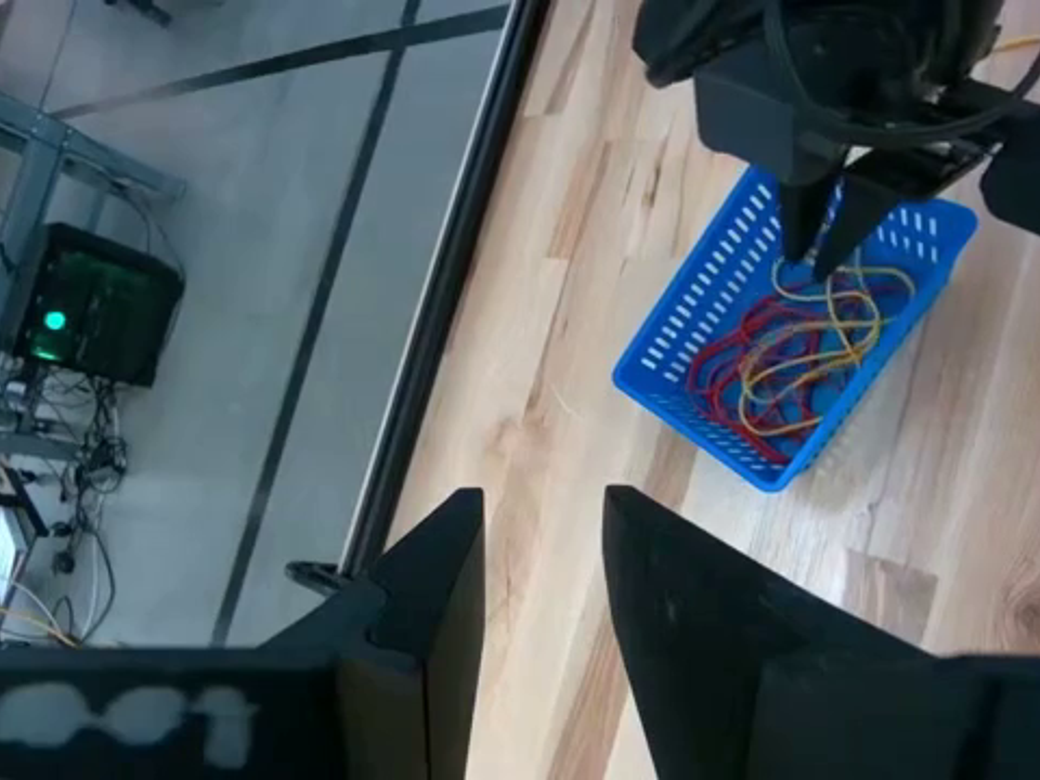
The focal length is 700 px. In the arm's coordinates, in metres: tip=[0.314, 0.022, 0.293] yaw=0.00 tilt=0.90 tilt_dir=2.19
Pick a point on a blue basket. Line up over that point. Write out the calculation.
Blue basket: at (917, 241)
Going straight down, the gripper lands at: (878, 606)
Offset right in the image ≈ 0.052 m
Offset up in the image ≈ 0.170 m
Image right, in the arm's axes = (cos(yaw), sin(yaw)) = (cos(0.00), sin(0.00)) = (1.000, 0.000)
Image up, in the arm's axes = (-sin(yaw), cos(yaw)) = (0.000, 1.000)
Move = offset right × image right + offset up × image up = 0.052 × (1.000, 0.000) + 0.170 × (0.000, 1.000) = (0.052, 0.170) m
Target = tip + move = (0.314, 0.022) + (0.052, 0.170) = (0.366, 0.192) m
Distance to move = √(0.052² + 0.170²) = 0.178 m
Lined up to begin with (within 0.02 m)? 0.178 ≥ 0.02, so no
